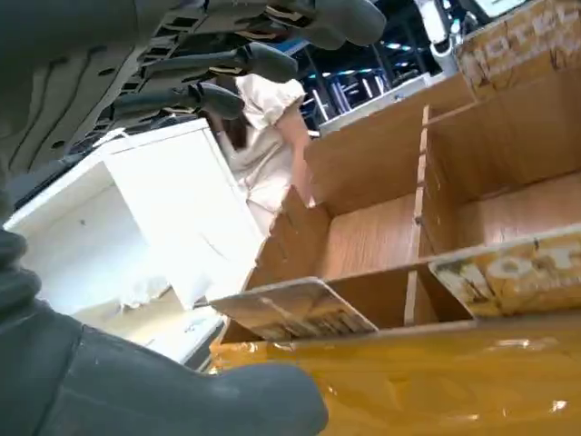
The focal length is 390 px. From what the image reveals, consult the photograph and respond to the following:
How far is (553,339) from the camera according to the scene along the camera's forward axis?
0.365 feet

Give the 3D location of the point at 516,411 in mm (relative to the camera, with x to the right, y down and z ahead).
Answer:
(74, 63, 125)

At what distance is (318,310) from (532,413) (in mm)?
77

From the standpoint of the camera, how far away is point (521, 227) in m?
0.205

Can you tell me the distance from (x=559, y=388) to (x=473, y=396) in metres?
0.026

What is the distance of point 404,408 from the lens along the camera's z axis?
0.146 metres

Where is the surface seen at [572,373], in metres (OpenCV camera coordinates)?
(0.083, 0.046, 0.112)

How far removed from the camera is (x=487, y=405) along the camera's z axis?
129mm

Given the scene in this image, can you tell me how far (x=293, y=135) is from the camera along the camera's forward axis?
947mm

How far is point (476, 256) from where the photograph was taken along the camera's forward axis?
99 mm

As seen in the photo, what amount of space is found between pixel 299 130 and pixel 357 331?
83.8cm

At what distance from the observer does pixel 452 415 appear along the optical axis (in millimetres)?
137

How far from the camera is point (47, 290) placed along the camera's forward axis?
80.1cm

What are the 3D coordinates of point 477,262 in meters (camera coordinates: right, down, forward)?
(0.049, 0.012, 0.101)

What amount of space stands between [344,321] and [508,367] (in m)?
0.056

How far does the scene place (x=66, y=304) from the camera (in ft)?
2.600
